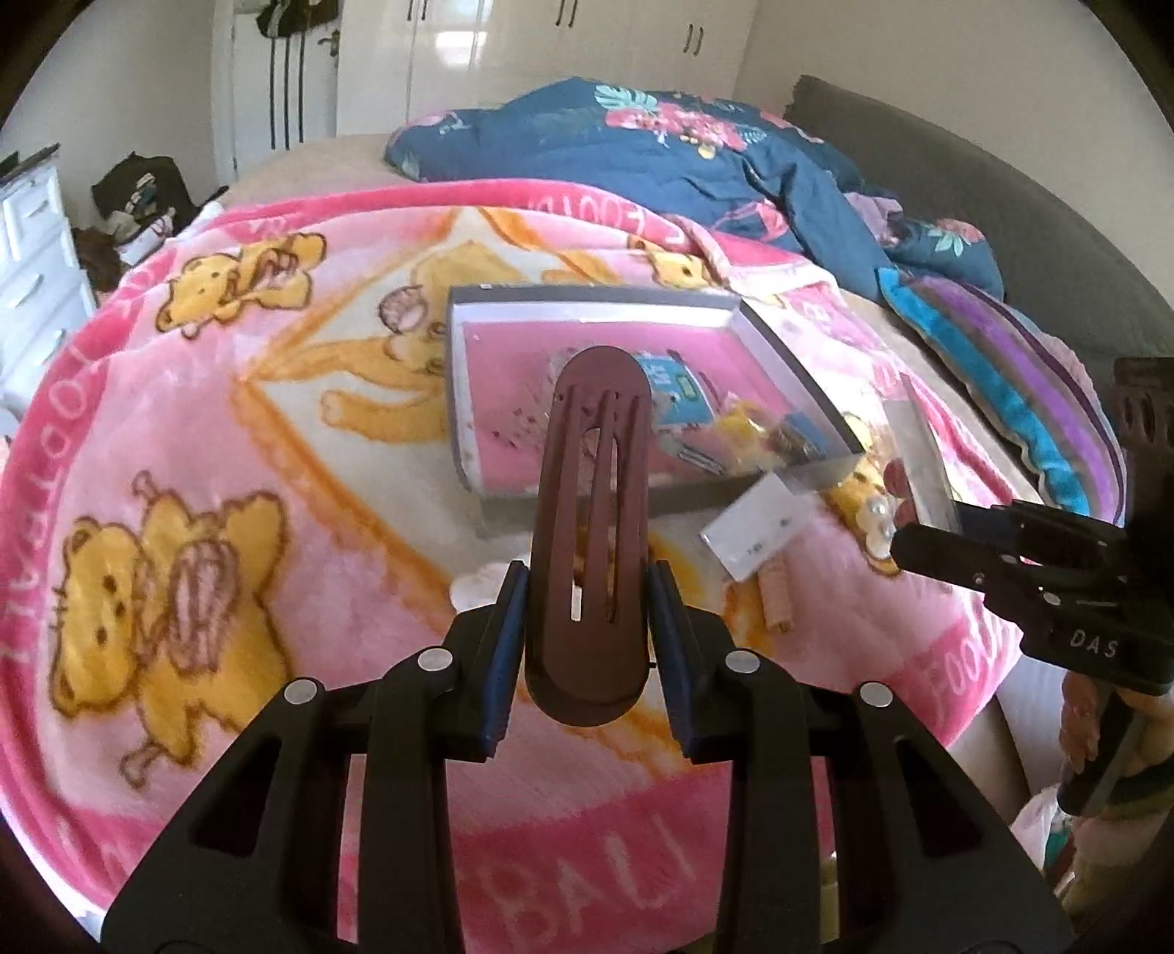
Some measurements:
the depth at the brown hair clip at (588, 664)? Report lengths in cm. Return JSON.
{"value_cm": 10.1}
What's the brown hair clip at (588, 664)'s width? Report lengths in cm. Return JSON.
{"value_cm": 3.0}
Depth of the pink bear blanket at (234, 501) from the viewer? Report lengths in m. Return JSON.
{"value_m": 0.223}
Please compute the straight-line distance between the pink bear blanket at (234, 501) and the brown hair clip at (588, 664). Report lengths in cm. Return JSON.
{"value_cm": 25.7}
